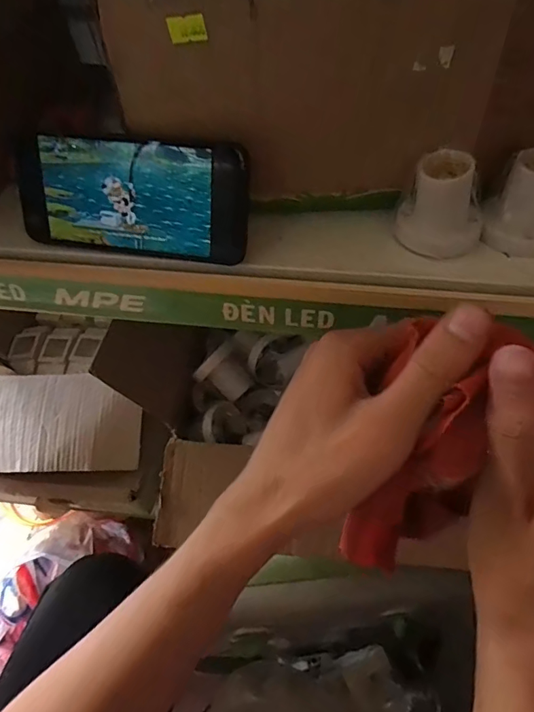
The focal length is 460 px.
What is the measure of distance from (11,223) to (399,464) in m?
0.39

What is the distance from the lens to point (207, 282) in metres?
0.33

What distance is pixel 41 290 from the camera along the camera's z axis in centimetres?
35.6

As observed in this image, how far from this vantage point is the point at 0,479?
1.986 ft

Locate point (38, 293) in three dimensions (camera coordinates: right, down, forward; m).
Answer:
(-0.177, -0.048, 0.360)

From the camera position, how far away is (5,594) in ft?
2.20

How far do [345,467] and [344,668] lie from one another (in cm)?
41.4

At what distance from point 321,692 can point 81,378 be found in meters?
0.46

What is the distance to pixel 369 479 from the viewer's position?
0.20 m

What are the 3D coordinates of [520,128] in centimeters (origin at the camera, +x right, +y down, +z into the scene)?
(16.5, -14.8, 30.1)

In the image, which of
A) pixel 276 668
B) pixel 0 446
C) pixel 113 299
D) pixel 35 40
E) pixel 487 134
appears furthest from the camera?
pixel 0 446

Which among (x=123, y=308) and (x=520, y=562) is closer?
(x=520, y=562)

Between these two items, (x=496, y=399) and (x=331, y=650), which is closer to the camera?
(x=496, y=399)

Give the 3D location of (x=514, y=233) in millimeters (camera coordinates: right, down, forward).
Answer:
(169, -84, 316)

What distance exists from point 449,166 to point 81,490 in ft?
1.83

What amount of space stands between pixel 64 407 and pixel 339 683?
1.473 feet

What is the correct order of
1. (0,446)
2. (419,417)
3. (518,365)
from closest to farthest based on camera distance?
(518,365) < (419,417) < (0,446)

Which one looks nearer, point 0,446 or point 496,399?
point 496,399

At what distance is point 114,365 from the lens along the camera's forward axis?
1.412 feet

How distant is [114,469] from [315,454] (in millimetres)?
439

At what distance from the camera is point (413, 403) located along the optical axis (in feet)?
0.63

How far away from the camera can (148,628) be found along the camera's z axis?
8.88 inches

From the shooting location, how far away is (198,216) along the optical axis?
0.31m
